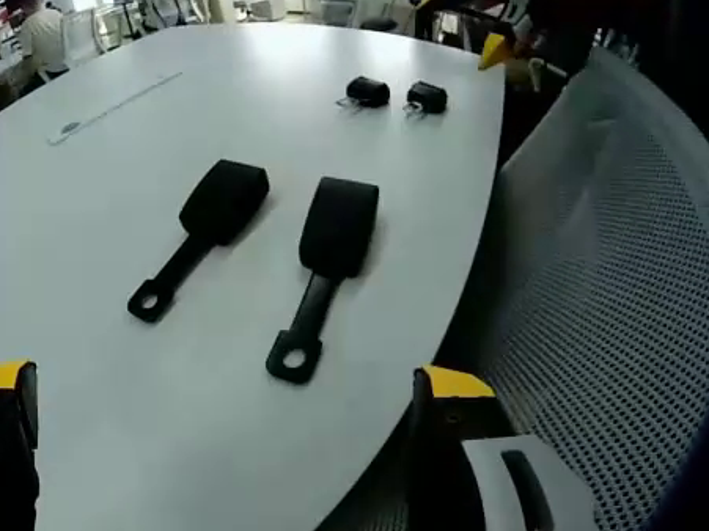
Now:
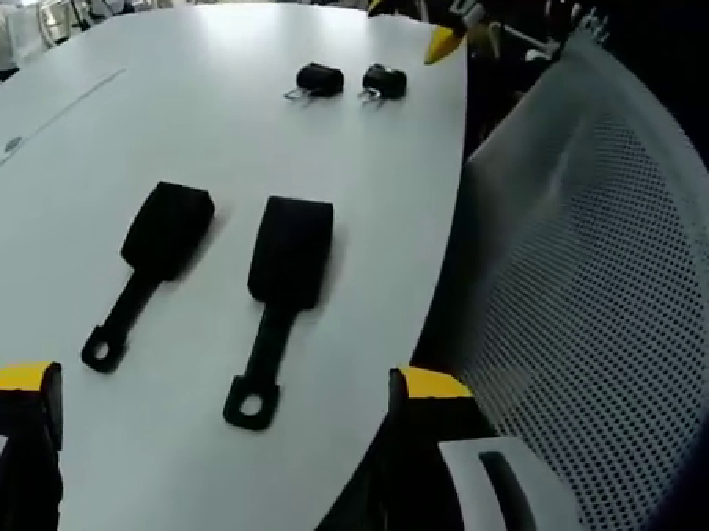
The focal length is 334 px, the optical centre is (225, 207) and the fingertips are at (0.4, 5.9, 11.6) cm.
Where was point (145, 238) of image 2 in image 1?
[202, 206]
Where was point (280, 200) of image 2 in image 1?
[332, 180]
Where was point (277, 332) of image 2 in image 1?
[322, 295]
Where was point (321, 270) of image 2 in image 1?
[366, 245]
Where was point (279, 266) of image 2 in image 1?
[328, 234]
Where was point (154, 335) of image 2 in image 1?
[203, 292]
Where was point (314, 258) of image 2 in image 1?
[361, 232]
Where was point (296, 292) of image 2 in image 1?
[343, 257]
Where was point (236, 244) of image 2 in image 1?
[285, 222]
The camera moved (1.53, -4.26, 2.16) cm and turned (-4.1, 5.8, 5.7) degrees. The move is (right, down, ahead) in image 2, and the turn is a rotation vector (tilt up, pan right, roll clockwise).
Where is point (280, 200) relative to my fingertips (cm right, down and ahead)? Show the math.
Same point in image 1: (332, 180)
Lens distortion: small
With the camera's turn undone = (332, 180) rotated by (4.1, -5.8, -5.7) degrees = (292, 148)
Shift in y = 148 − 200 = -52 px
Pixels from centre = 148 − 207 = -59 px
Depth = (focal length × move down − pixels from centre × move ahead) ÷ shift = (334 × (-4.26) − (-59) × 2.16) ÷ (-52) = (-1422.84 − (-127.44)) ÷ (-52) = -1295.4 ÷ (-52) = 24.9 cm
Right of the camera = (x − centre x) × depth ÷ focal length = (280 − 225) × 24.9 ÷ 334 = 4.1 cm
Down from the camera = (y − centre y) × depth ÷ focal length = (200 − 207) × 24.9 ÷ 334 = -0.5 cm
From the fingertips = (right, down, depth) − fingertips = (4.1, -0.5, 24.9) − (0.4, 5.9, 11.6) = (3.7, -6.4, 13.3) cm
Is that point where the fingertips would close? no
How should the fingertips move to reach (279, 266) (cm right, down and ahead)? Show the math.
Same point in image 1: (328, 234)
Lens distortion: small
With the camera's turn undone = (328, 234) rotated by (4.1, -5.8, -5.7) degrees = (293, 201)
Shift in y = 201 − 266 = -65 px
Pixels from centre = 201 − 207 = -6 px
Depth = (focal length × move down − pixels from centre × move ahead) ÷ shift = (334 × (-4.26) − (-6) × 2.16) ÷ (-65) = (-1422.84 − (-12.96)) ÷ (-65) = -1409.88 ÷ (-65) = 21.7 cm
Right of the camera = (x − centre x) × depth ÷ focal length = (279 − 225) × 21.7 ÷ 334 = 3.5 cm
Down from the camera = (y − centre y) × depth ÷ focal length = (266 − 207) × 21.7 ÷ 334 = 3.8 cm
From the fingertips = (right, down, depth) − fingertips = (3.5, 3.8, 21.7) − (0.4, 5.9, 11.6) = (3.1, -2.1, 10.1) cm
Is that point where the fingertips would close? no
